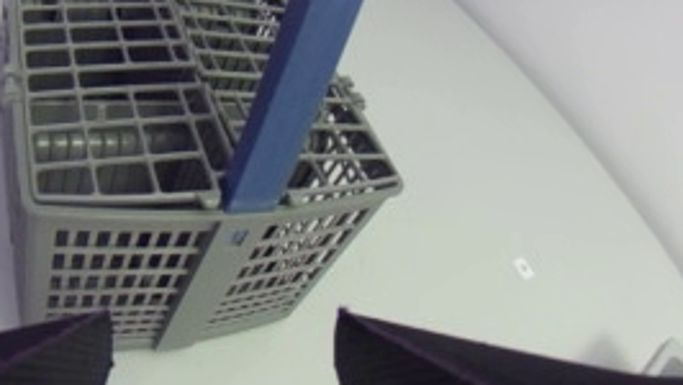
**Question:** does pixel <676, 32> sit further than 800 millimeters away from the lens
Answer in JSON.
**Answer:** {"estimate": false}

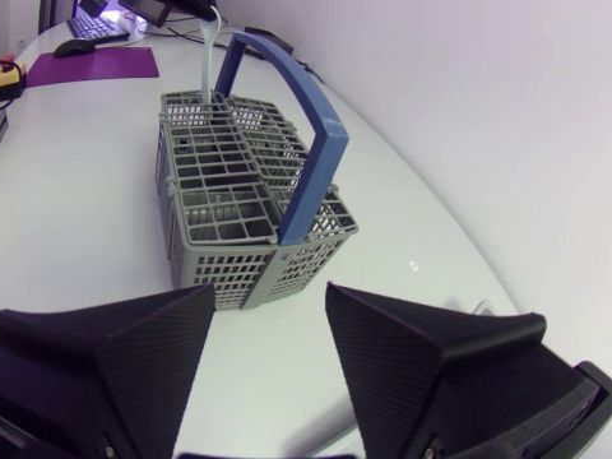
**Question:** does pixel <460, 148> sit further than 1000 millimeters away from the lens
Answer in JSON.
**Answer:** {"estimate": false}

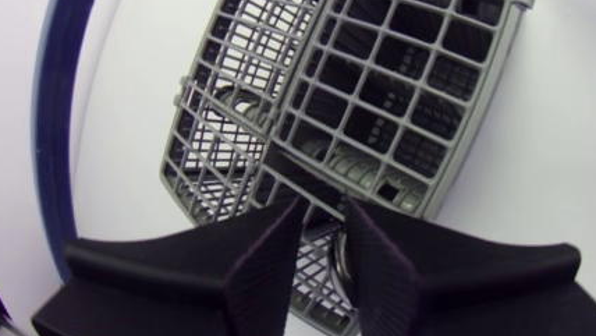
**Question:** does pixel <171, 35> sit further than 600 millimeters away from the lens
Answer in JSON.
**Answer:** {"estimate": false}

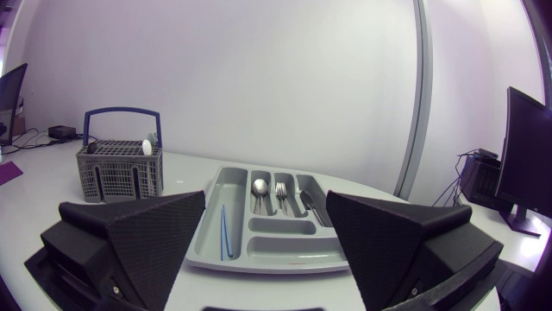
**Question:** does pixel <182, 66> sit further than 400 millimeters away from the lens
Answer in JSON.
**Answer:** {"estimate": true}

